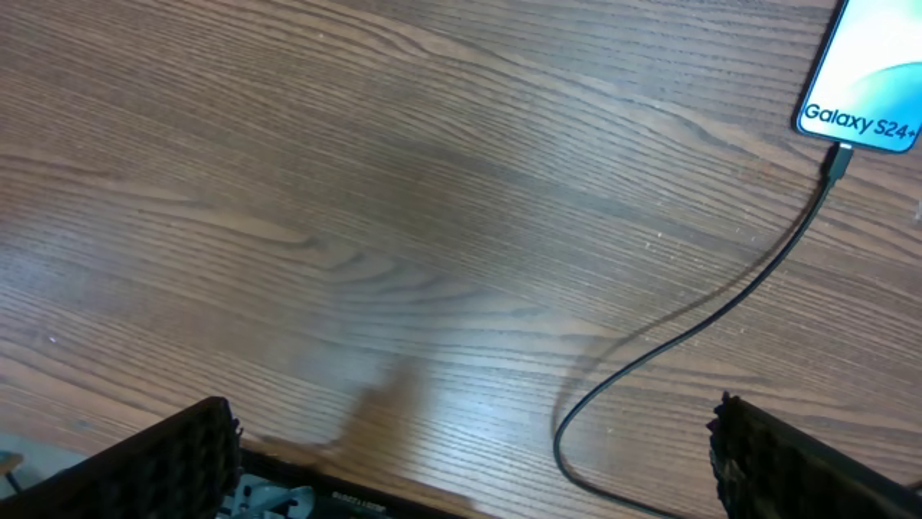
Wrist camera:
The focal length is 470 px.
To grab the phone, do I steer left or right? Right, judging by the image.
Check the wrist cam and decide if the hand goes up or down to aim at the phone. Up, in its own frame.
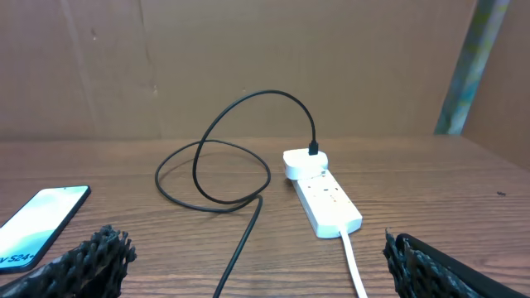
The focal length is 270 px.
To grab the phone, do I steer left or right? Left, judging by the image.
